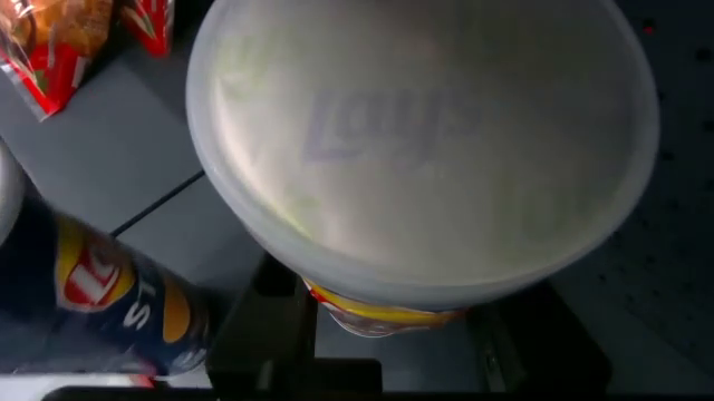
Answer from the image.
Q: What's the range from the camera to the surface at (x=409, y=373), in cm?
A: I'd say 26.8 centimeters.
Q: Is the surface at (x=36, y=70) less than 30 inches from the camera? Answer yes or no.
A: Yes
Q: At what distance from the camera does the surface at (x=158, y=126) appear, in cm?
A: I'd estimate 36.9 centimeters.
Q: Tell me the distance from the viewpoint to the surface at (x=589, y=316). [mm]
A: Approximately 294 millimeters.
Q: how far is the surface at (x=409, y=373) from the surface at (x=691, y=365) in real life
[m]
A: About 0.217 meters apart.
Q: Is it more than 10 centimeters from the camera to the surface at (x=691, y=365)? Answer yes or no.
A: Yes
